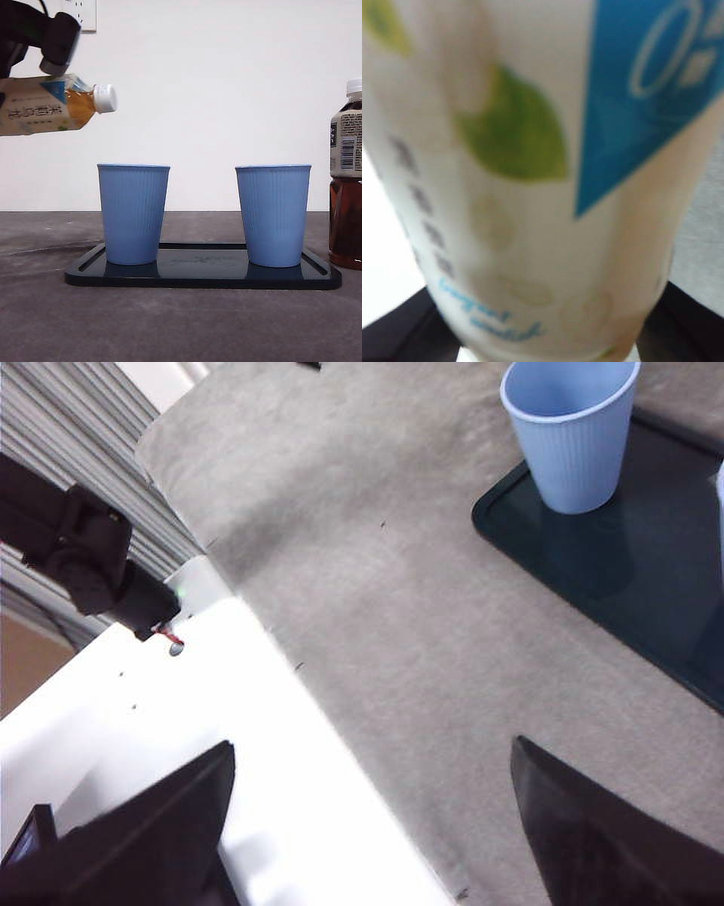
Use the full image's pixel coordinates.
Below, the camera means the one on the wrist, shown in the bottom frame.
Q: How much more forward travel do the fingers need to be level with the tray at pixel 635,576?
1. 35.2 cm 2. 24.2 cm
A: 2
Q: Is the tray at pixel 635,576 leftward or rightward of the gripper?
1. left 2. right
A: 2
